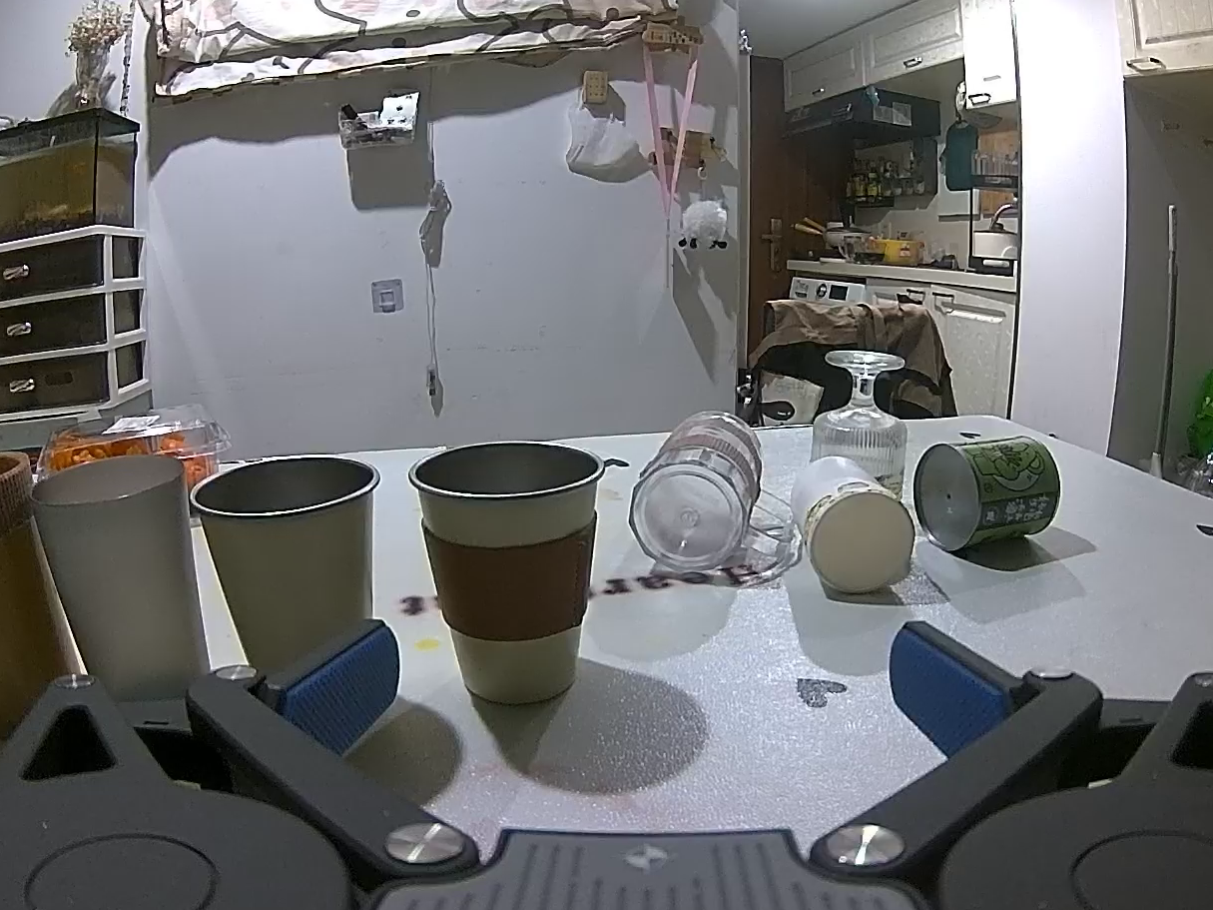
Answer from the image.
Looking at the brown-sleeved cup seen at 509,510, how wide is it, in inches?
about 2.7 inches
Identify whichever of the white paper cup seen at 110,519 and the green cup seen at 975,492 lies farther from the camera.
the green cup
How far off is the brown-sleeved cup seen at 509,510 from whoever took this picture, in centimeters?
about 28.6 centimeters
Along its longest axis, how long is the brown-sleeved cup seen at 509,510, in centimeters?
about 11.9 centimeters
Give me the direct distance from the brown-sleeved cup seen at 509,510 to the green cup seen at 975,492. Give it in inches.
about 12.5 inches
